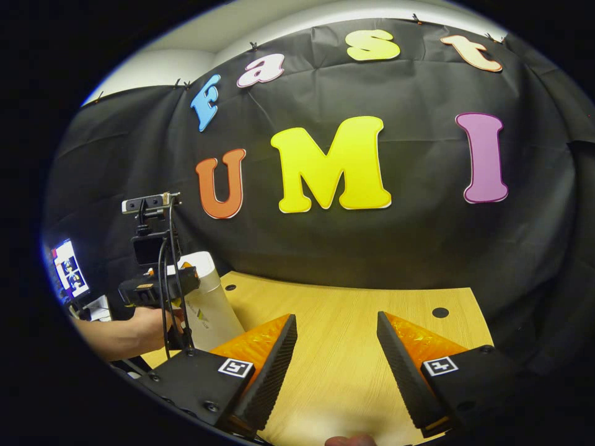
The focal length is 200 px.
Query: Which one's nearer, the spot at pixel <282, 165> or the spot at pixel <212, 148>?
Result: spot at pixel <282, 165>
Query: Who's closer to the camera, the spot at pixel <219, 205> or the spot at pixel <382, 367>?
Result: spot at pixel <382, 367>
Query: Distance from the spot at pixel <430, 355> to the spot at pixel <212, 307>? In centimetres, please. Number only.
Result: 45.2
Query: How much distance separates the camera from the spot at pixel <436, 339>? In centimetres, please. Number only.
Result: 7.5
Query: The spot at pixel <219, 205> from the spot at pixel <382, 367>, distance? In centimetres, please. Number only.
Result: 82.8
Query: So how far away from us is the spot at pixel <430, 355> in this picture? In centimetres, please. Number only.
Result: 6.2
